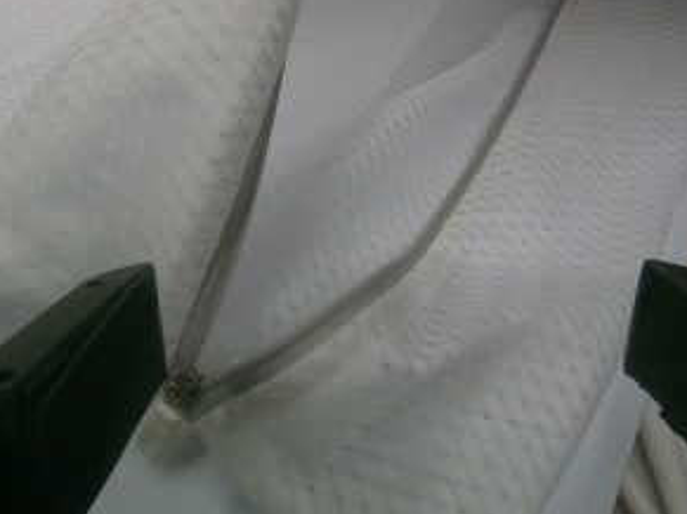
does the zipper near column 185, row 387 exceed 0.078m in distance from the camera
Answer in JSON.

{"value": true}

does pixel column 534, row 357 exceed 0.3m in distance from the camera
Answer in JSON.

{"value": false}

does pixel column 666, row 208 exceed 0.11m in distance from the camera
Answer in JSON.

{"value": true}

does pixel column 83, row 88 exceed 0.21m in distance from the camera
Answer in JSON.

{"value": false}

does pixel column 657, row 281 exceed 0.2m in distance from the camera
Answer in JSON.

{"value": false}

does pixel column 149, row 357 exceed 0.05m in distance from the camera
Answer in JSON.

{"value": true}

